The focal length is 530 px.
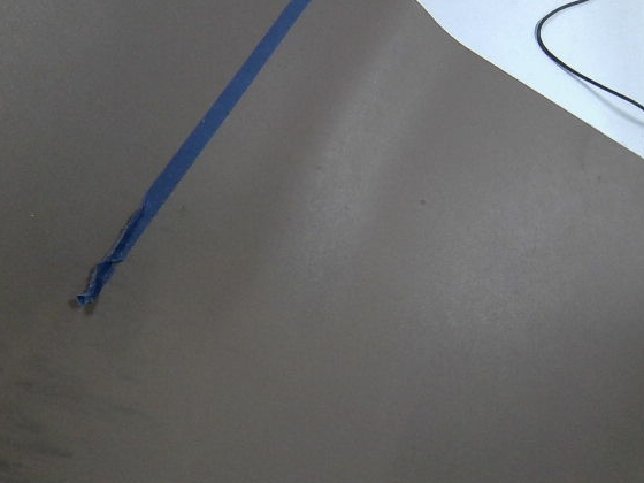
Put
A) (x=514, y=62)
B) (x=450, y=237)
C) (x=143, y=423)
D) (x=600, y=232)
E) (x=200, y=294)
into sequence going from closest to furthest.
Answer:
(x=143, y=423) < (x=200, y=294) < (x=450, y=237) < (x=600, y=232) < (x=514, y=62)

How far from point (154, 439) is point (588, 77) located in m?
0.503

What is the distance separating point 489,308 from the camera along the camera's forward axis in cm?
29.1

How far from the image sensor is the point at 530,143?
0.335 metres

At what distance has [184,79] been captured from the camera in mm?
284

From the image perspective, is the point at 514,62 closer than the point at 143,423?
No

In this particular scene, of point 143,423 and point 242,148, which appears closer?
point 143,423

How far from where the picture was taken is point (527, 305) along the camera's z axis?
0.979ft

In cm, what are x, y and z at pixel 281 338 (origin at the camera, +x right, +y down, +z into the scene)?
(-2.0, 4.7, 25.7)

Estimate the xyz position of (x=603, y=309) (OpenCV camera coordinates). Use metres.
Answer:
(0.161, 0.039, 0.311)

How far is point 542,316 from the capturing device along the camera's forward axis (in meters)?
0.299

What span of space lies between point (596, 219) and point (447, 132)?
0.346 feet

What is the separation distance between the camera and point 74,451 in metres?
0.220

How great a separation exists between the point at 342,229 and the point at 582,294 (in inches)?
5.73

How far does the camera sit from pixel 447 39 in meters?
0.342

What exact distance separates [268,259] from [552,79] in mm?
378

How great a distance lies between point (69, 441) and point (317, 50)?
240 millimetres

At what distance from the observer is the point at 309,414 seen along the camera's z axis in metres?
0.249

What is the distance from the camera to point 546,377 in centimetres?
28.8

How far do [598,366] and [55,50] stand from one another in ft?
1.099

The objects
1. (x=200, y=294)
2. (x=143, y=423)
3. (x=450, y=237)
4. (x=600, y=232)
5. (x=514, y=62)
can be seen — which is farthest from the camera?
(x=514, y=62)

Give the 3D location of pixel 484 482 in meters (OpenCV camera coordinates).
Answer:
(0.078, 0.116, 0.262)
